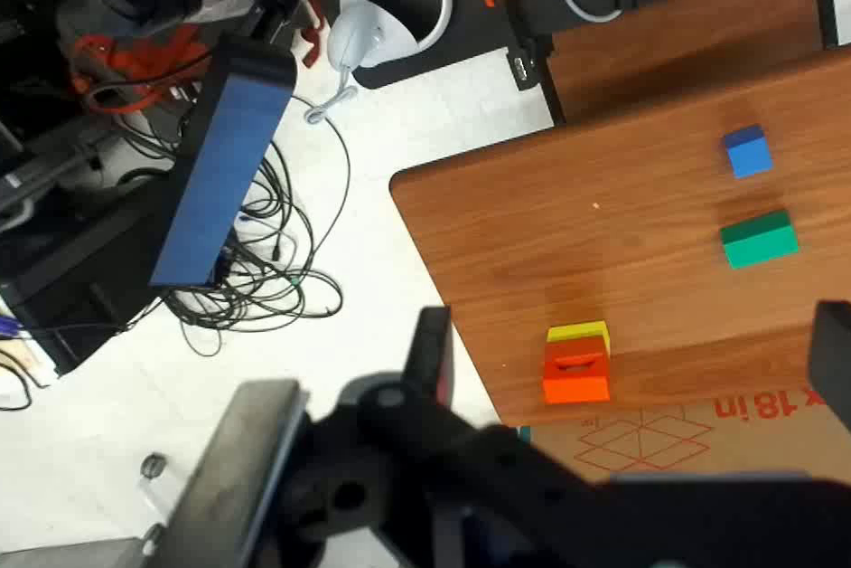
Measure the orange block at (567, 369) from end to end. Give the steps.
Physical size ~ 6.6 cm
Edge pixels: (544, 371), (608, 368)
Size in the image = sqrt((608 - 544)**2 + (371 - 368)**2) = 64 px
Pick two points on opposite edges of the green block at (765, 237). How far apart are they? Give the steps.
Physical size ~ 6.1 cm
Edge pixels: (725, 249), (793, 230)
Size in the image = sqrt((793 - 725)**2 + (249 - 230)**2) = 71 px
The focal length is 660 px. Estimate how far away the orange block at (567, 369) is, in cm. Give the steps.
Depth = focal length * physical size / size in the image = 660 * 6.6 / 64 = 68.1 cm
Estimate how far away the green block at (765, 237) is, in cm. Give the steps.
Depth = focal length * physical size / size in the image = 660 * 6.1 / 71 = 56.7 cm
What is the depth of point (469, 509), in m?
0.089
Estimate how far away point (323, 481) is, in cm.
11.0
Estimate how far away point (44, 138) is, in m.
1.276
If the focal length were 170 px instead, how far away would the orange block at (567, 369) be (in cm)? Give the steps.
Depth = focal length * physical size / size in the image = 170 * 6.6 / 64 = 17.5 cm
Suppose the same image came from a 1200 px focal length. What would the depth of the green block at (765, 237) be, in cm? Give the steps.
Depth = focal length * physical size / size in the image = 1200 * 6.1 / 71 = 103.1 cm
